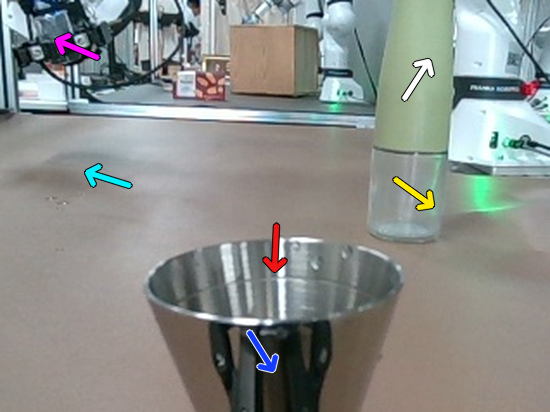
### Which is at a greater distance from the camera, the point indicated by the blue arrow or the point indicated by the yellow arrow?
the point indicated by the yellow arrow

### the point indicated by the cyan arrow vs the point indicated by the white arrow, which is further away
the point indicated by the cyan arrow

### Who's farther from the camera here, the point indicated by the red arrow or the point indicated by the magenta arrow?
the point indicated by the magenta arrow

